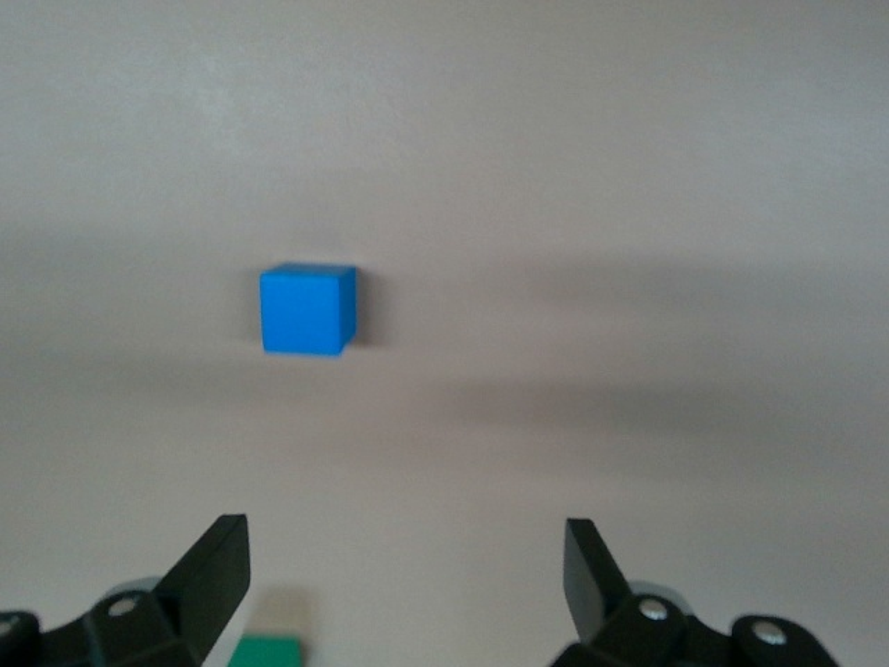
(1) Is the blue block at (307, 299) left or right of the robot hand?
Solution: I'm going with left.
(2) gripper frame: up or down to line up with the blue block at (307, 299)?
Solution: Move up.
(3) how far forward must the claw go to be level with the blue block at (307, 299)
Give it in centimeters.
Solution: Close to 16.8cm.
